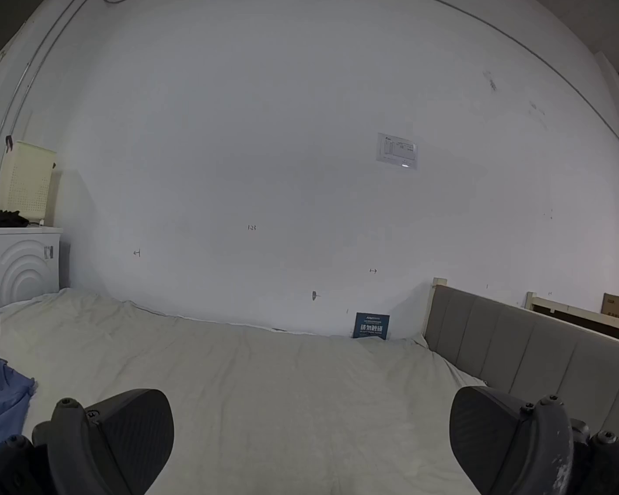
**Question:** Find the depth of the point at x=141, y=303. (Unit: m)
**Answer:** 1.15 meters

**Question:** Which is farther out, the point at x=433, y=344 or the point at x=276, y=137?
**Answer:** The point at x=276, y=137

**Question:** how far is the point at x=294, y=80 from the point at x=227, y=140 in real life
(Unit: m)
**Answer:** 0.50 meters

